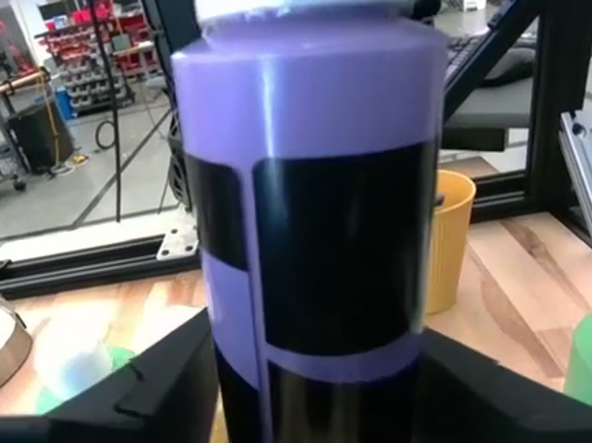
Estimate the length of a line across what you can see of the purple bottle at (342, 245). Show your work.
True size ≈ 2.9 cm
Opposite edges: (201, 245), (428, 245)
Size in the image = 428 − 201 = 227 px
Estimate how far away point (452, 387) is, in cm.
7.1
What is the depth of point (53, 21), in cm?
476.3
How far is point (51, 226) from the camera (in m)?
3.09
